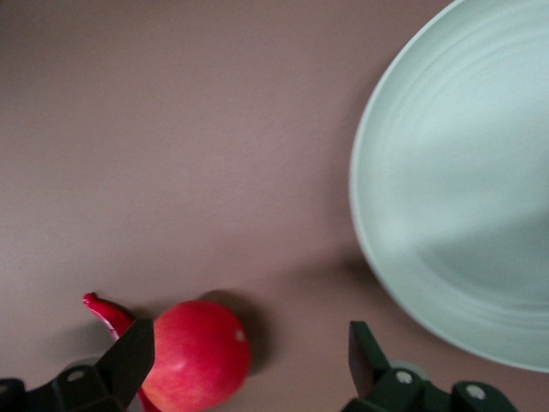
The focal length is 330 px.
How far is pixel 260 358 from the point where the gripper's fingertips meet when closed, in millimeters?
128

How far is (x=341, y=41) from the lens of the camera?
221 mm

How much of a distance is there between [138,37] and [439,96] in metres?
0.23

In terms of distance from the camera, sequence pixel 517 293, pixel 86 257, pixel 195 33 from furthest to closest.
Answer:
pixel 86 257 > pixel 195 33 > pixel 517 293

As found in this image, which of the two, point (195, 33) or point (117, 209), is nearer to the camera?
point (195, 33)

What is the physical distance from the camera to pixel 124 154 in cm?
27.7

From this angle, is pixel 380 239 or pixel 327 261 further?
pixel 327 261

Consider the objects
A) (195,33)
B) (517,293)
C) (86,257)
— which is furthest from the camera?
(86,257)

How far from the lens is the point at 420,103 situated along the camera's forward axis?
0.678 ft

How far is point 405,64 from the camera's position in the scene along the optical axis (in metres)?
0.19

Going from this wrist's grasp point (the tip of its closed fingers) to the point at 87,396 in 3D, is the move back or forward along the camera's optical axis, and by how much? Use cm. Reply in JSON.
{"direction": "back", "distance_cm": 6.8}

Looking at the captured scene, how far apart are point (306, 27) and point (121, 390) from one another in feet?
0.75

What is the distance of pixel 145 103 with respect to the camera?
0.868ft

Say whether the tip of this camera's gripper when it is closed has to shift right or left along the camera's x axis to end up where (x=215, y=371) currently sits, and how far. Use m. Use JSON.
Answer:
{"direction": "left", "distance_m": 0.029}

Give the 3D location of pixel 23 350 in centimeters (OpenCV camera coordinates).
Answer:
(-26.4, 14.9, 34.3)

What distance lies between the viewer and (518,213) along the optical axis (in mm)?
207

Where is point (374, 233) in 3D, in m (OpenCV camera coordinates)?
(0.064, 0.017, 0.216)

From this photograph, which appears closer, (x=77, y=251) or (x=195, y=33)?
(x=195, y=33)

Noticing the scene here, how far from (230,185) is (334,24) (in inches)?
5.28

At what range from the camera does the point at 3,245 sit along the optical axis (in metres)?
0.33

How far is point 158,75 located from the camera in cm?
25.8

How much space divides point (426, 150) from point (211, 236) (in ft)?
0.56

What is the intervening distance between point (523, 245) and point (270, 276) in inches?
6.77

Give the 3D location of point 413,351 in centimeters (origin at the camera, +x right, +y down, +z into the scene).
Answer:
(10.0, 10.5, 24.0)

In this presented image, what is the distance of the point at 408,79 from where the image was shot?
7.83 inches

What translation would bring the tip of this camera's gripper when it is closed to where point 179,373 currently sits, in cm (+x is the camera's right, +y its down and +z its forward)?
(-5.1, 4.7, 4.8)

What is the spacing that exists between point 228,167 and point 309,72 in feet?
0.30
